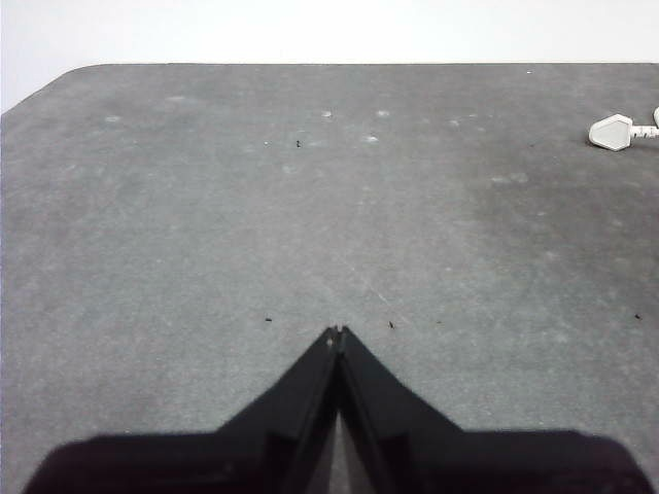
- Is the distance from the camera to point column 162, row 199 smaller than the distance from the camera to point column 307, row 20? Reply YES or NO.
- YES
- distance camera point column 392, row 412
Measure in cm.
- Approximately 8.4 cm
- Which is farther away in this picture, point column 192, row 261 or point column 477, row 98?
- Point column 477, row 98
- What is the distance between the camera and point column 640, row 205? Measure in cm.
- Approximately 37.7 cm
- Report the depth value at point column 23, row 22. Measure in cm.
- Approximately 63.3 cm
- How far does point column 640, row 205 sit from point column 192, row 261? Measure in cm.
- Approximately 34.9 cm
